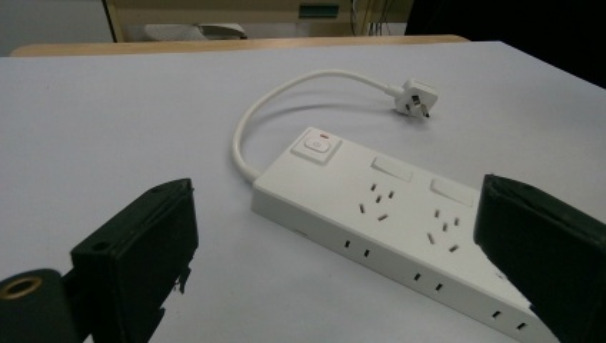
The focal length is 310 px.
First claim: the power strip is closer to the camera than the plug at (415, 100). Second claim: the plug is closer to the camera than the power strip. Which should be rejected, the first claim or the second claim?
The second claim
If the plug swapped spots with whatever lies at the centre of the frame, would the centre item head right or left?
Right
Imagine walking toward the camera from a point far beyond both objects along its line of sight. Which would you reach second, the plug or the power strip?
The power strip
